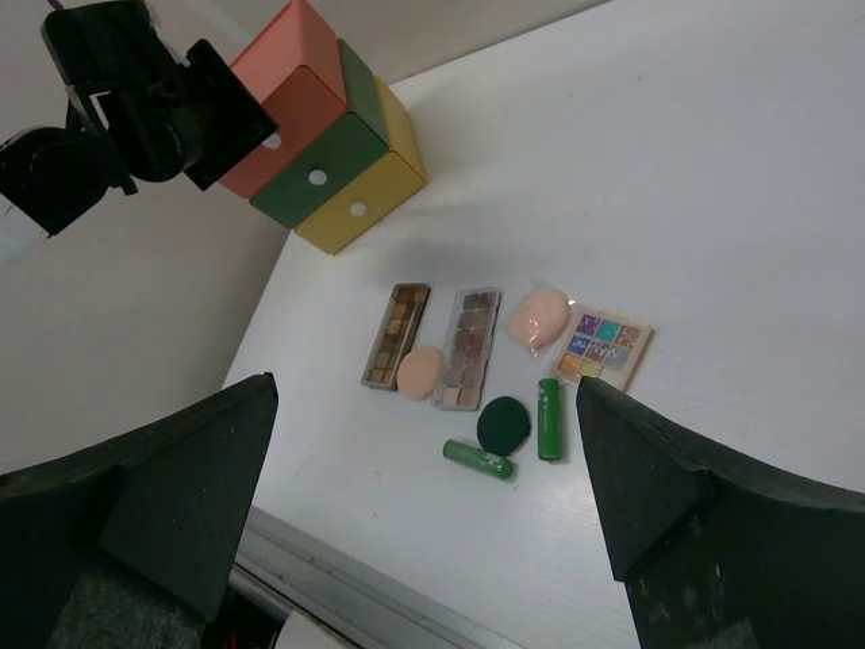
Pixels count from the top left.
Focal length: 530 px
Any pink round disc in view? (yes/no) yes
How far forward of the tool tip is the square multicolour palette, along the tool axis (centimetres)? 19.0
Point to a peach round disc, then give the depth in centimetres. (421, 368), 55.8 centimeters
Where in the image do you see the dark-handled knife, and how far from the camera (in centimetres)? dark-handled knife not found
